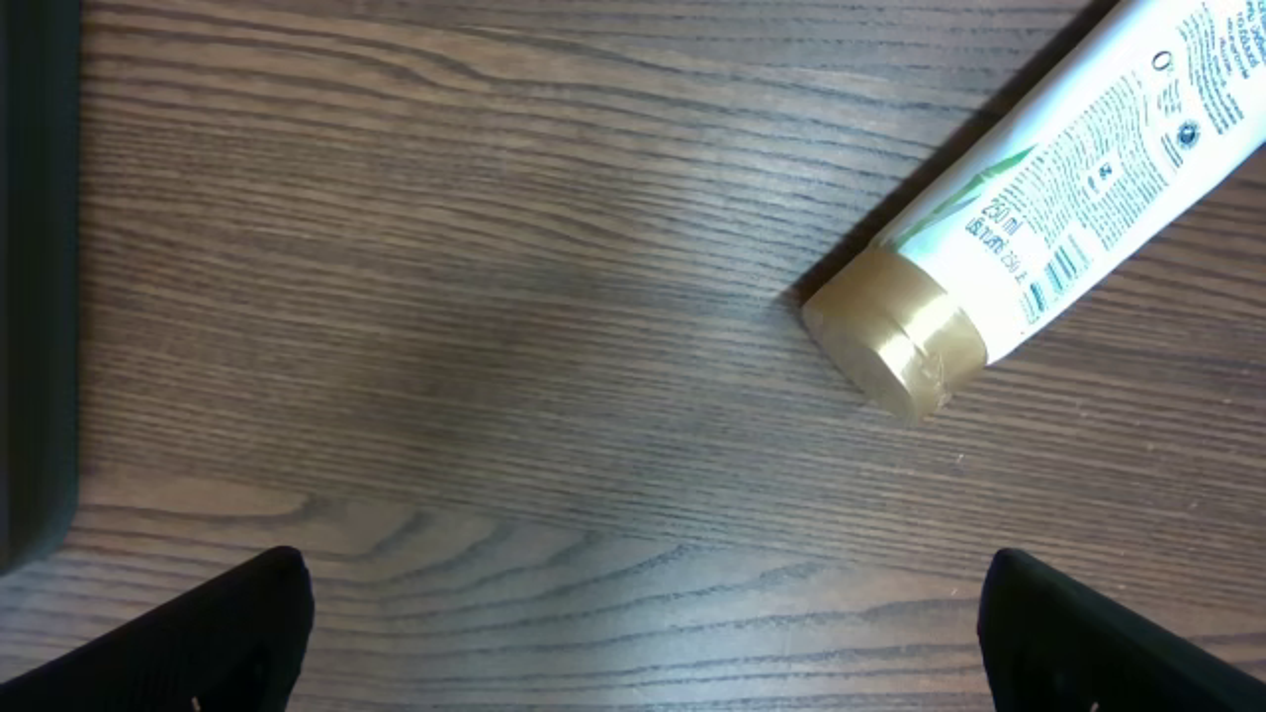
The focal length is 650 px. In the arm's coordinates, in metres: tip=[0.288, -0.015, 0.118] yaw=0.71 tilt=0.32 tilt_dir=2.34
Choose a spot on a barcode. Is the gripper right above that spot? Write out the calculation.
Barcode: at (1065, 267)
Where the gripper would land: (641, 404)
Offset right in the picture: about 0.115 m
Offset up in the picture: about 0.049 m
Picture right, in the arm's axes = (cos(yaw), sin(yaw)) = (cos(0.71), sin(0.71)) = (0.758, 0.652)
Picture up, in the arm's axes = (-sin(yaw), cos(yaw)) = (-0.652, 0.758)
Move = offset right * picture right + offset up * picture up = 0.115 * (0.758, 0.652) + 0.049 * (-0.652, 0.758) = (0.055, 0.112) m
Goal = tip + move = (0.288, -0.015) + (0.055, 0.112) = (0.343, 0.097) m
Distance to move = sqrt(0.055^2 + 0.112^2) = 0.125 m
Lined up (within 0.02 m)? 0.125 >= 0.02, so no
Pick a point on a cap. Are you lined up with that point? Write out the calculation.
Cap: at (895, 333)
Where the gripper would land: (641, 404)
Offset right in the picture: about 0.067 m
Offset up in the picture: about 0.031 m
Picture right, in the arm's axes = (cos(yaw), sin(yaw)) = (cos(0.71), sin(0.71)) = (0.758, 0.652)
Picture up, in the arm's axes = (-sin(yaw), cos(yaw)) = (-0.652, 0.758)
Move = offset right * picture right + offset up * picture up = 0.067 * (0.758, 0.652) + 0.031 * (-0.652, 0.758) = (0.031, 0.067) m
Goal = tip + move = (0.288, -0.015) + (0.031, 0.067) = (0.319, 0.052) m
Distance to move = sqrt(0.031^2 + 0.067^2) = 0.074 m
Lined up (within 0.02 m)? 0.074 >= 0.02, so no
